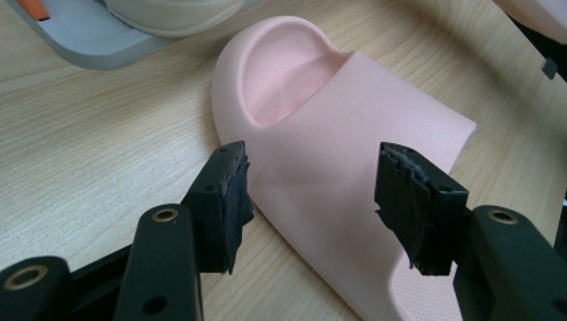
Comparing how far the point at (500, 225) and the point at (158, 135) are from the camera, the nearer is the point at (500, 225).
Taking depth into account, the point at (415, 293) and the point at (415, 117) are 9.4cm apart.
As the crow flies, the point at (87, 165) to the point at (237, 205) is 9.9cm.
The distance between the lens and the point at (491, 130) is 30.1cm.
The depth of the point at (87, 165) is 14.0cm.
